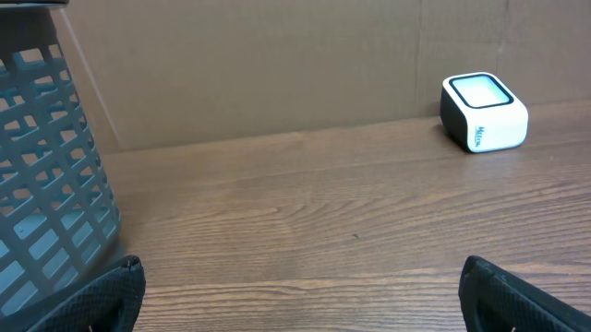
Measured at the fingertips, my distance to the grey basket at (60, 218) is 28.5 cm.
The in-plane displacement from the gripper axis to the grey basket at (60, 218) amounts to 22.0 cm left and 9.2 cm down.
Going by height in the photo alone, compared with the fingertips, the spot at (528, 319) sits lower.
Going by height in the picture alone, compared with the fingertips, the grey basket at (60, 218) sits higher.
